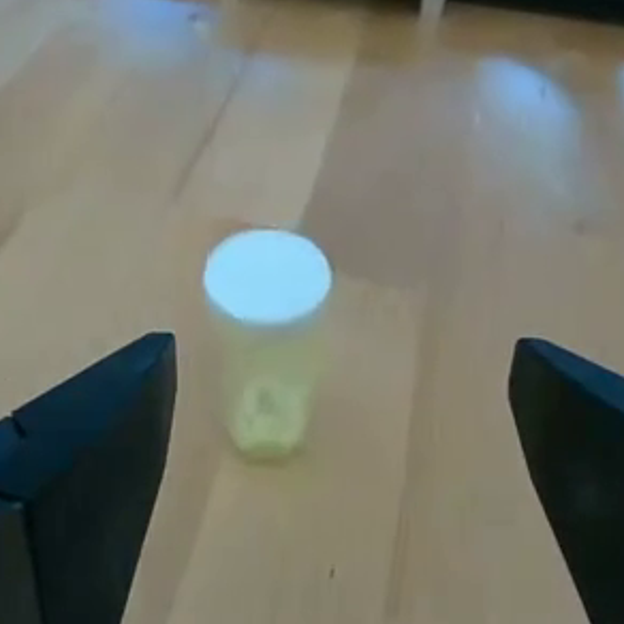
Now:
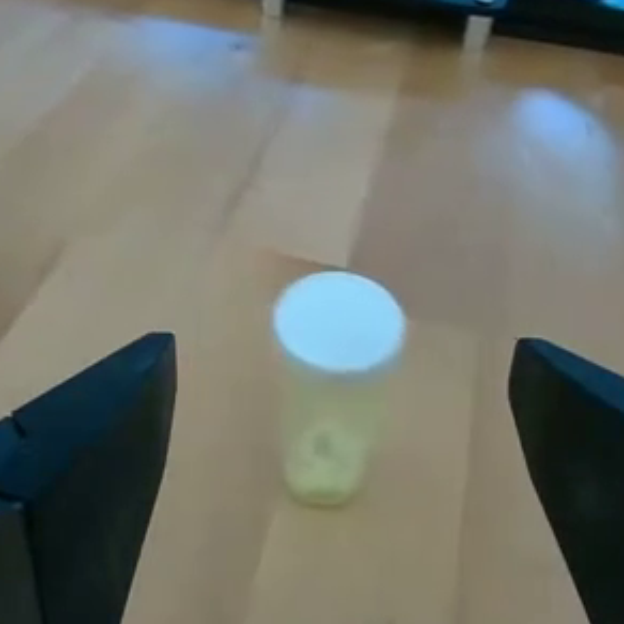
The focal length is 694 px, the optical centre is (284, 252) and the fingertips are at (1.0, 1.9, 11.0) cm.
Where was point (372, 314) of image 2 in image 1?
[301, 269]
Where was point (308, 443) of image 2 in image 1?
[250, 399]
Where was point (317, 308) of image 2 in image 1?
[245, 264]
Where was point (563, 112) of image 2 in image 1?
[518, 76]
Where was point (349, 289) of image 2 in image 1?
[278, 245]
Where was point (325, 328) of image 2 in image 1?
[254, 283]
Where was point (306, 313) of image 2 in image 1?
[234, 269]
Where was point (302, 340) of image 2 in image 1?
[231, 295]
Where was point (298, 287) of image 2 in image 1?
[227, 244]
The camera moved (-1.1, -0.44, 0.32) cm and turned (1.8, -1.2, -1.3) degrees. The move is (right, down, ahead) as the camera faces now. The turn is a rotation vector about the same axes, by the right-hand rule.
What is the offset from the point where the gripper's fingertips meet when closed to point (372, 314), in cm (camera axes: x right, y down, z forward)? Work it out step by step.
Match in image 1: (301, 269)
Lens distortion: small
With the camera's turn undone = (301, 269) rotated by (-1.8, 1.2, 1.3) degrees = (315, 291)
Shift in x = 315 − 372 = -57 px
Pixels from centre = 315 − 284 = 31 px
Depth = (focal length × move right − pixels from centre × move ahead) / shift = (694 × (-1.1) − 31 × 0.32) / (-57) = (-763.4 − 9.92) / (-57) = -773.32 / (-57) = 13.6 cm
Right of the camera = (x − centre x) × depth / focal length = (372 − 284) × 13.6 / 694 = 1.7 cm
Down from the camera = (y − centre y) × depth / focal length = (314 − 252) × 13.6 / 694 = 1.2 cm
From the fingertips = (right, down, depth) − fingertips = (1.7, 1.2, 13.6) − (1.0, 1.9, 11.0) = (0.7, -0.7, 2.6) cm
Between the fingers? no
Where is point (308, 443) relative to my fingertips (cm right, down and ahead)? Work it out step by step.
Match in image 1: (250, 399)
Lens distortion: small
With the camera's turn undone = (250, 399) rotated by (-1.8, 1.2, 1.3) degrees = (261, 421)
Shift in x = 261 − 308 = -47 px
Pixels from centre = 261 − 284 = -23 px
Depth = (focal length × move right − pixels from centre × move ahead) / shift = (694 × (-1.1) − (-23) × 0.32) / (-47) = (-763.4 − (-7.36)) / (-47) = -756.04 / (-47) = 16.1 cm
Right of the camera = (x − centre x) × depth / focal length = (308 − 284) × 16.1 / 694 = 0.6 cm
Down from the camera = (y − centre y) × depth / focal length = (443 − 252) × 16.1 / 694 = 4.4 cm
From the fingertips = (right, down, depth) − fingertips = (0.6, 4.4, 16.1) − (1.0, 1.9, 11.0) = (-0.4, 2.5, 5.1) cm
Between the fingers? no
